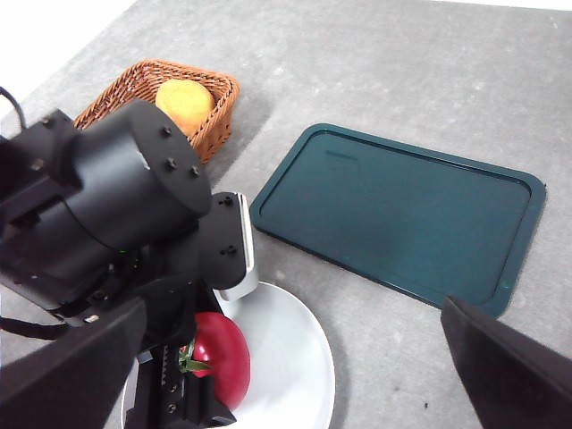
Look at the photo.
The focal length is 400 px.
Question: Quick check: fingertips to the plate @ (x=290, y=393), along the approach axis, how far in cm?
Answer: Around 15.2 cm

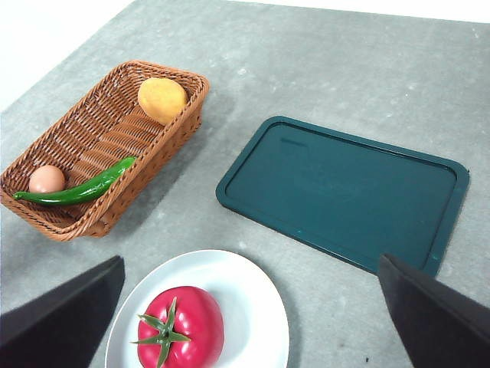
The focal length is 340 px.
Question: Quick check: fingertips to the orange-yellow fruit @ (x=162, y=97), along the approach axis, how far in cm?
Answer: Around 39.6 cm

